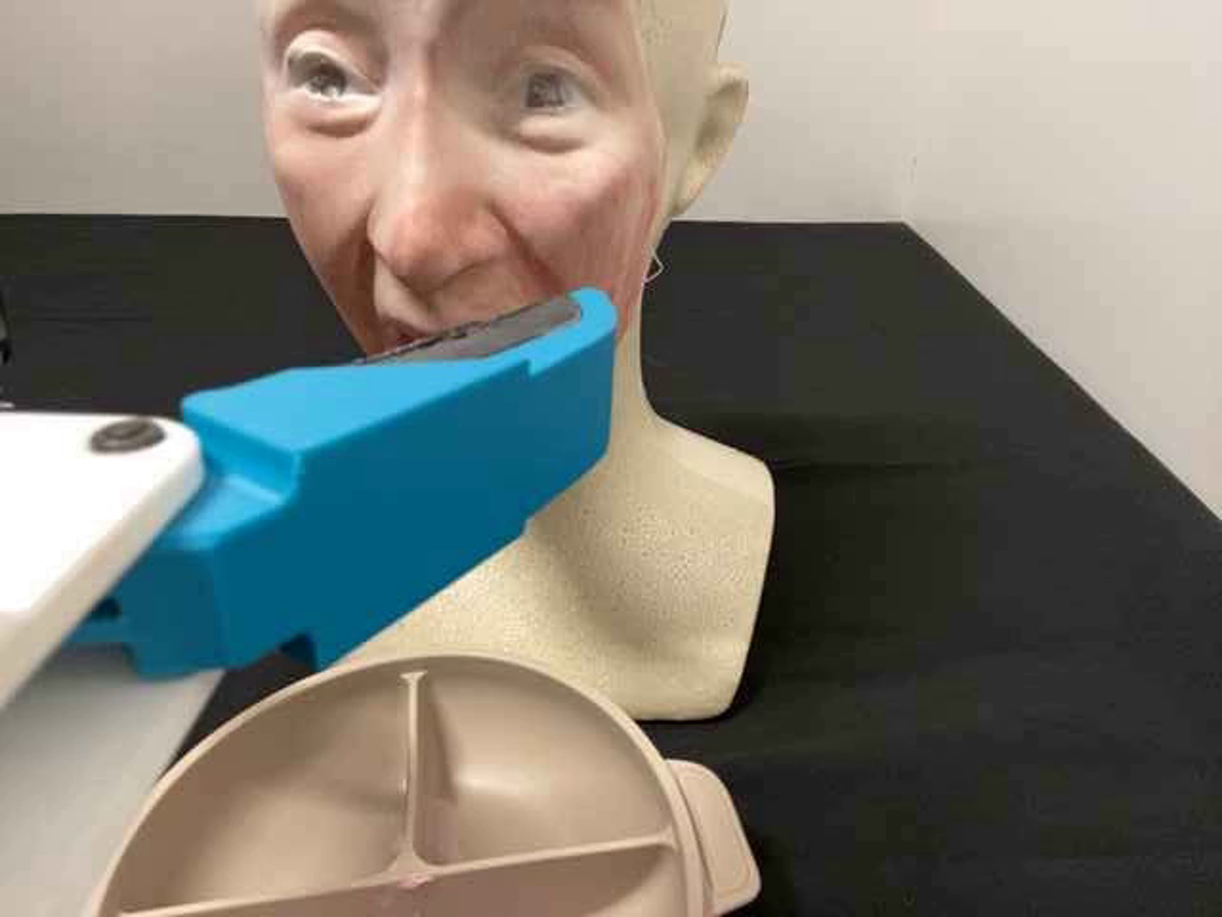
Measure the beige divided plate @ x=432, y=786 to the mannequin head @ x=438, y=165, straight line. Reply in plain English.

The Euclidean distance from the beige divided plate @ x=432, y=786 to the mannequin head @ x=438, y=165 measures 21.1 centimeters.

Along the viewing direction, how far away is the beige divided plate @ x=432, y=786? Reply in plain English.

The z-distance from the camera to the beige divided plate @ x=432, y=786 is 29.3 centimeters.

